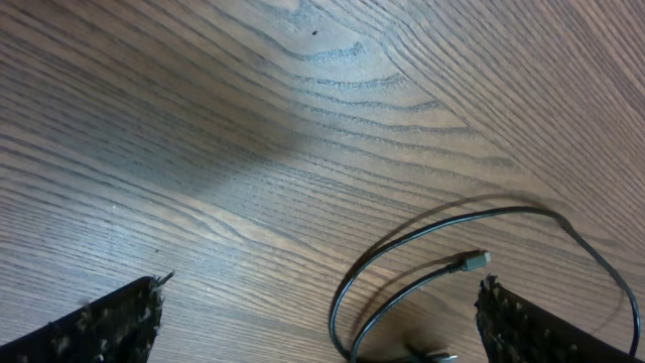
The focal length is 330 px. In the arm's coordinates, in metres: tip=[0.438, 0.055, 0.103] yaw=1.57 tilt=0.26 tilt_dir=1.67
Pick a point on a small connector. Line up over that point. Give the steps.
Small connector: pixel (478, 260)
Going straight down, the gripper lands at: (273, 163)
Offset right in the picture ≈ 0.164 m
Offset up in the picture ≈ -0.102 m
Picture right, in the arm's axes = (cos(yaw), sin(yaw)) = (cos(1.57), sin(1.57)) = (0.001, 1.000)
Picture up, in the arm's axes = (-sin(yaw), cos(yaw)) = (-1.000, 0.001)
Move = offset right × picture right + offset up × picture up = 0.164 × (0.001, 1.000) + (-0.102) × (-1.000, 0.001) = (0.102, 0.164) m
New position = tip + move = (0.438, 0.055) + (0.102, 0.164) = (0.540, 0.219) m
Distance to move = √(0.102² + 0.164²) = 0.193 m
Lined up before moving (within 0.02 m)? 0.193 ≥ 0.02, so no
